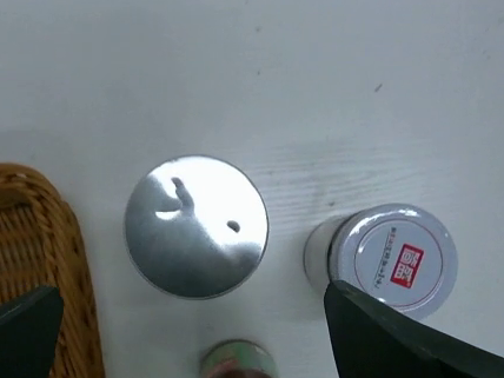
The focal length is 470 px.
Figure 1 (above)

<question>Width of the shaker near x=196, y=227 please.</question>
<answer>I'd say 6cm.</answer>
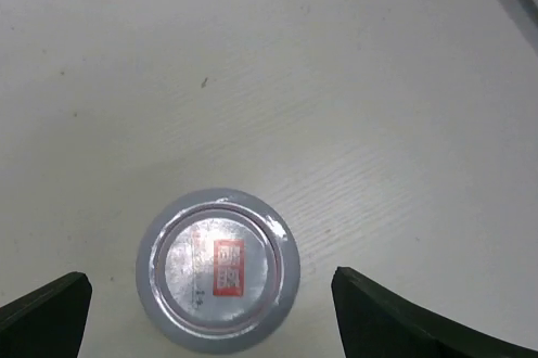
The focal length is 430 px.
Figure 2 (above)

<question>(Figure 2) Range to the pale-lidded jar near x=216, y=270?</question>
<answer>It's roughly 15cm from the lens.</answer>
